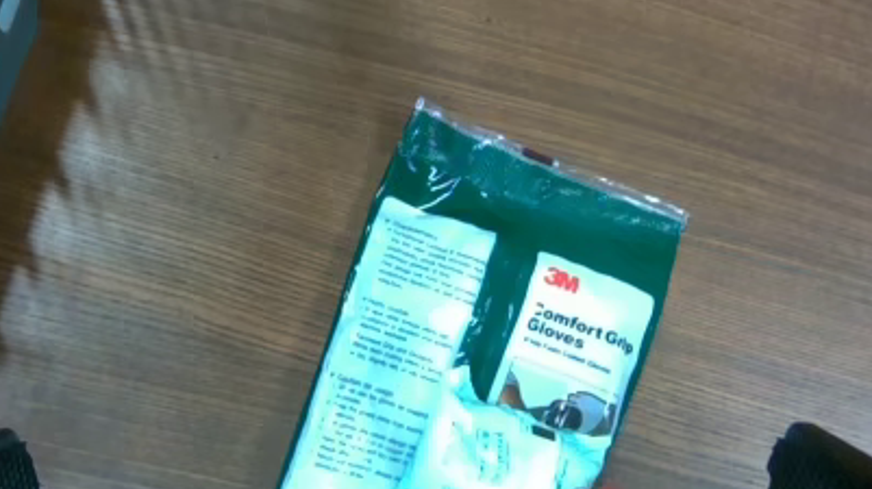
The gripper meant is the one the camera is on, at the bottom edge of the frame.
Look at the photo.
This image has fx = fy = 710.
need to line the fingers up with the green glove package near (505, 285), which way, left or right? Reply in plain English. I'd say right.
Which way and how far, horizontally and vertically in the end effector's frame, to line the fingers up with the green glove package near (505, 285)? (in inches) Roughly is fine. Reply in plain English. Move 2 inches right and 3 inches down.
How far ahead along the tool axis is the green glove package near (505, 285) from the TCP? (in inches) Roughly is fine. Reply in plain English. Roughly 7 inches.
